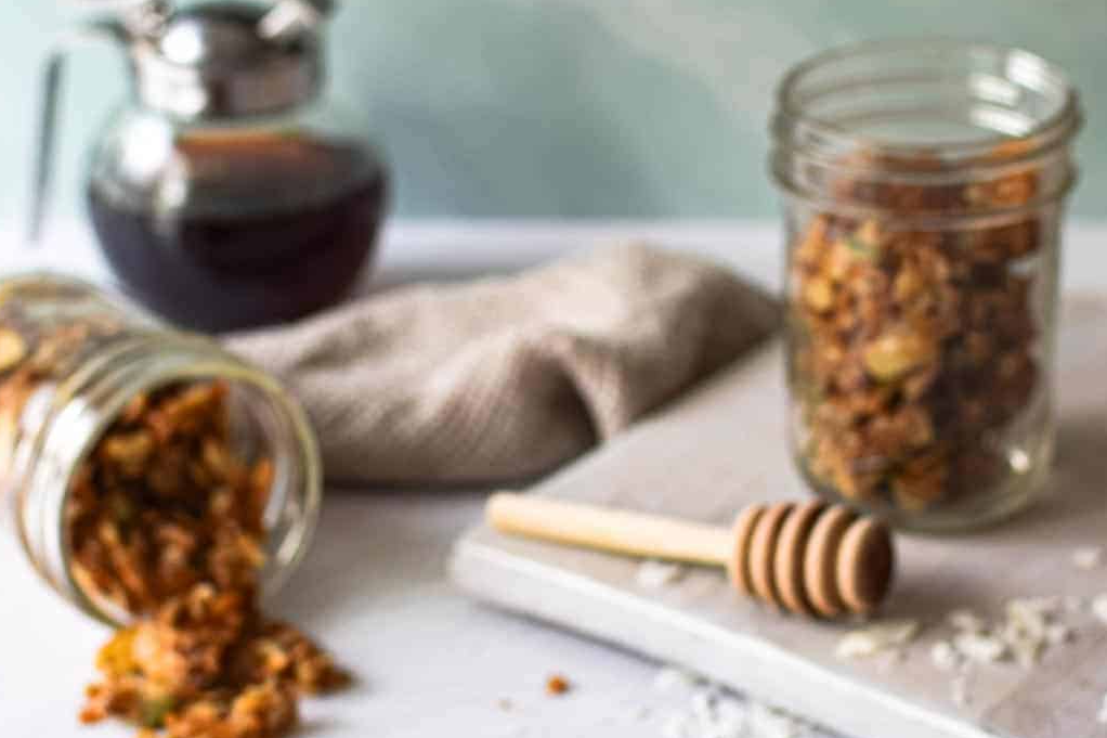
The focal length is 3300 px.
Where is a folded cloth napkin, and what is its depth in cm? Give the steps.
Location: (507, 362)
Opposite edges: (304, 404), (772, 310)
Size in the image = √((772 − 304)² + (404 − 310)²) = 477 px
Real size ≈ 13.7 cm
Distance from the camera = focal length × real size / size in the image = 3300 × 13.7 / 477 = 94.8 cm
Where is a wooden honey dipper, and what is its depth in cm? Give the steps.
Location: (745, 548)
Opposite edges: (485, 509), (894, 569)
Size in the image = √((894 − 485)² + (569 − 509)²) = 413 px
Real size ≈ 10.3 cm
Distance from the camera = focal length × real size / size in the image = 3300 × 10.3 / 413 = 82.3 cm
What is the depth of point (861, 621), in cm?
82.4
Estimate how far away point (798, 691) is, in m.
0.809
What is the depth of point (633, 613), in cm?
83.8
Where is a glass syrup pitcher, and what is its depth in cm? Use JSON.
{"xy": [220, 144], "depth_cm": 99.9}
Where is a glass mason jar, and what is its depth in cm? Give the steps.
Location: (923, 272)
Opposite edges: (923, 40), (923, 529)
Size in the image = 529 − 40 = 489 px
Real size ≈ 12.6 cm
Distance from the camera = focal length × real size / size in the image = 3300 × 12.6 / 489 = 85.0 cm
